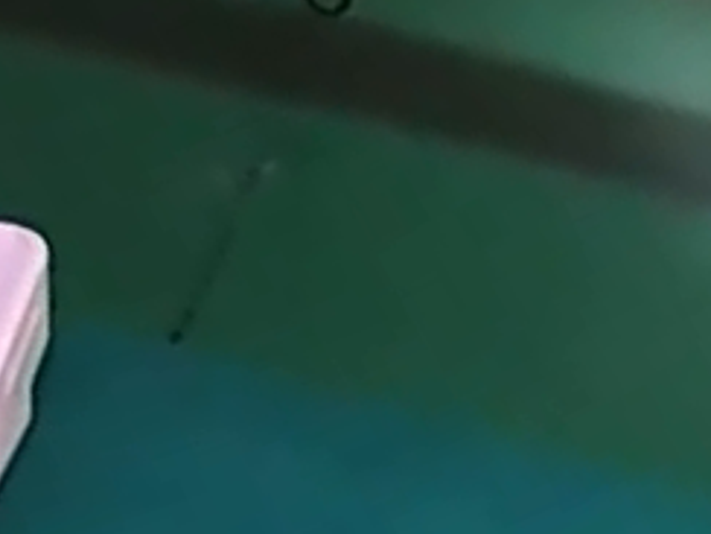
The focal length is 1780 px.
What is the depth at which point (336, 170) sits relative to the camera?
764 mm

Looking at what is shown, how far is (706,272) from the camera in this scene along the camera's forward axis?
773 millimetres

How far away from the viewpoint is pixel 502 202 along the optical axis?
0.74 m

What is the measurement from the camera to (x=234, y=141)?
30.83 inches

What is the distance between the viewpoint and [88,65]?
0.80 metres

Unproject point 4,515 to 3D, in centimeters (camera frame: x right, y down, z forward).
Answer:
(-12.4, 8.7, 62.1)

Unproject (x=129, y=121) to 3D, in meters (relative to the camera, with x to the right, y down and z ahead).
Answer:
(-0.100, -0.065, 0.788)

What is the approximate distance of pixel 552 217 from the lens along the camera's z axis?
29.60 inches

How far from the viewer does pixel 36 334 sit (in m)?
0.60

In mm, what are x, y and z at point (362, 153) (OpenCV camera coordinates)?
(3, -49, 768)

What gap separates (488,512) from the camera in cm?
66.2

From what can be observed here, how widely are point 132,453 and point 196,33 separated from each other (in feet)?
0.80

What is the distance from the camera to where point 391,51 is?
2.627 feet

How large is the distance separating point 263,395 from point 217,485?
47 mm
